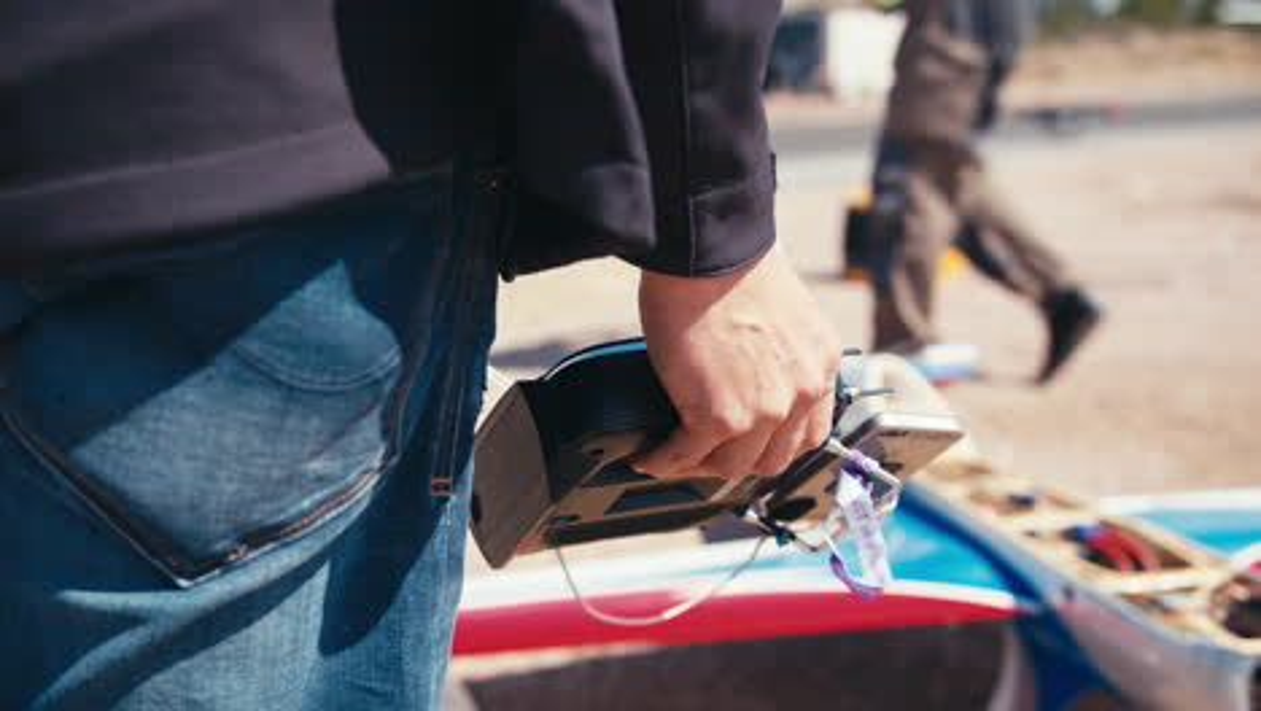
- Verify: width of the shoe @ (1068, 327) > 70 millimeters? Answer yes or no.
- yes
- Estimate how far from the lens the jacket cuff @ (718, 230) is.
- Estimated at 128.9 centimeters.
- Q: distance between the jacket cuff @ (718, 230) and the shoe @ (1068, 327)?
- It comes to 351.4 centimeters.
